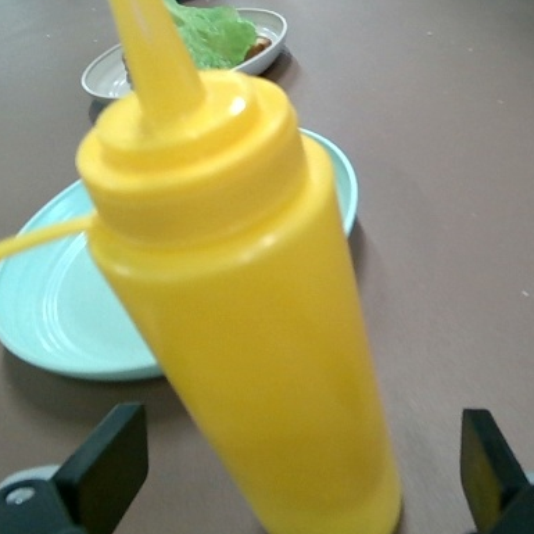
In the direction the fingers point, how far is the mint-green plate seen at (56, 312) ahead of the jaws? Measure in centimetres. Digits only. 11.1
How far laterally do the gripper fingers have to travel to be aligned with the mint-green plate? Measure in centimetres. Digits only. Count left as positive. +13.6
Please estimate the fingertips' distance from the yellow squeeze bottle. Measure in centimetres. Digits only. 10.0
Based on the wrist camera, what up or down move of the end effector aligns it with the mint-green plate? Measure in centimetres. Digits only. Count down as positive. -0.2
